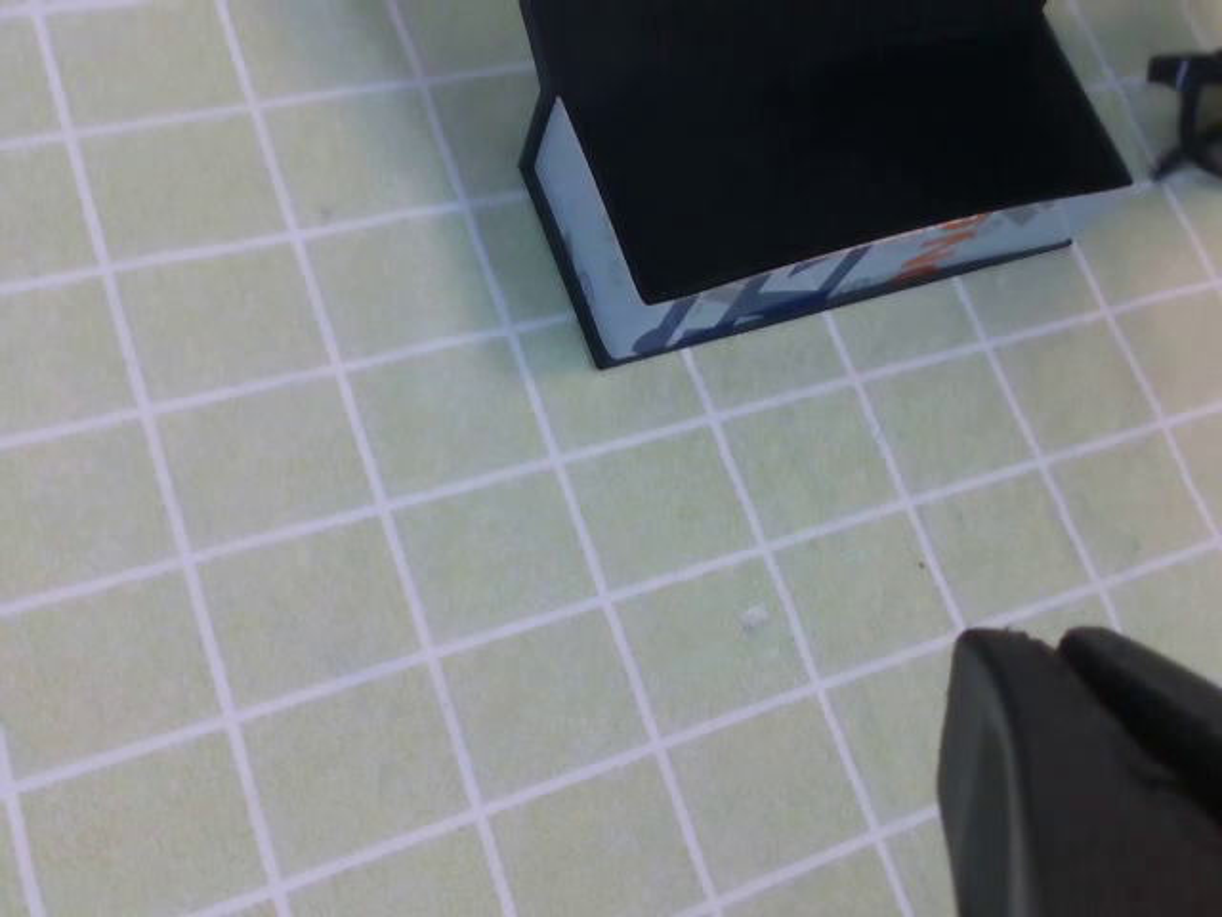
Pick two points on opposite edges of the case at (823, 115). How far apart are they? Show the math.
Real size ≈ 16.5 cm
Edge pixels: (528, 194), (1062, 52)
Size in the image = sqrt((1062 - 528)^2 + (194 - 52)^2) = 553 px
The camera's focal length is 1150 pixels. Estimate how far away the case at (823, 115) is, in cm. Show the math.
Distance = focal length * real size / size in the image = 1150 * 16.5 / 553 = 34.3 cm
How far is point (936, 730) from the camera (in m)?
0.315
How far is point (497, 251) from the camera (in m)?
0.333
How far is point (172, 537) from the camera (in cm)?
28.6
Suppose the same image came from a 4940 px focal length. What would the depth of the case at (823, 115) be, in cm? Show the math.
Distance = focal length * real size / size in the image = 4940 * 16.5 / 553 = 147.4 cm
